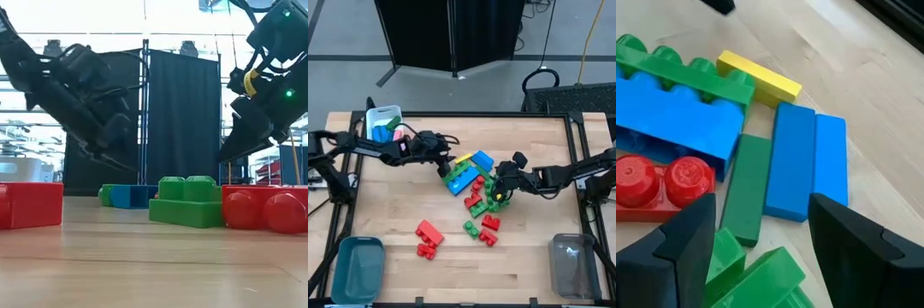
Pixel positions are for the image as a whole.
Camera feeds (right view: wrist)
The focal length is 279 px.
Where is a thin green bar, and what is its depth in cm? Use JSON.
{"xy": [746, 188], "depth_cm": 17.9}
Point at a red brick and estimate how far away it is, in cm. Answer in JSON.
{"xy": [659, 184], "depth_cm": 16.5}
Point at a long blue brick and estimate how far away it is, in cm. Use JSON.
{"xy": [644, 111], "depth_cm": 18.1}
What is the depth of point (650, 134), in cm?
17.2
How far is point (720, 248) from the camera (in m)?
0.14
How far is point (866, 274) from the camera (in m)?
0.07
